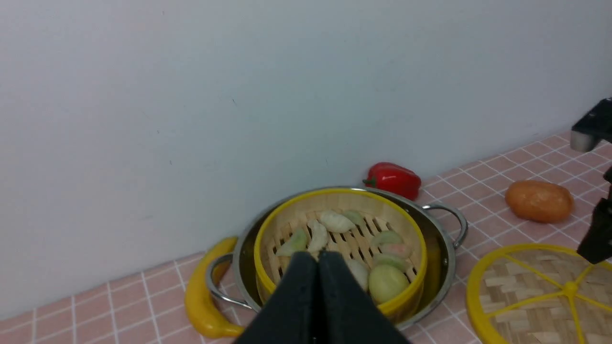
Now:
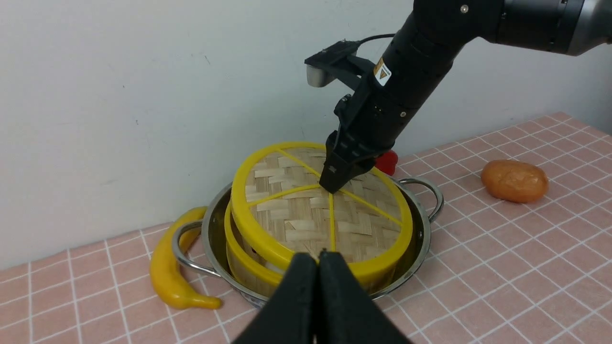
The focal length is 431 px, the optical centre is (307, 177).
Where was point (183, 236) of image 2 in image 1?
[215, 269]
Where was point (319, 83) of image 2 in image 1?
moved
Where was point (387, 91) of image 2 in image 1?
moved
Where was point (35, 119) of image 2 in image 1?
[76, 163]
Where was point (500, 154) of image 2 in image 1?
[525, 171]
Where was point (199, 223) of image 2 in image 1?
[229, 256]
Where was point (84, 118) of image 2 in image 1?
[121, 160]
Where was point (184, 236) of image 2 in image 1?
[216, 269]
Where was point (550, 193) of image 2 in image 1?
[576, 211]
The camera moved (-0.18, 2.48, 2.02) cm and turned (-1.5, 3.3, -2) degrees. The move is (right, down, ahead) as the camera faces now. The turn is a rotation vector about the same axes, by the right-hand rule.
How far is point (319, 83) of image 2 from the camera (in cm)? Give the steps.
Match in image 1: it moved, so can't triangulate
Estimated depth: about 43.0 cm
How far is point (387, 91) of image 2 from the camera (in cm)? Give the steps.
Match in image 1: it moved, so can't triangulate
Estimated depth: about 36.9 cm
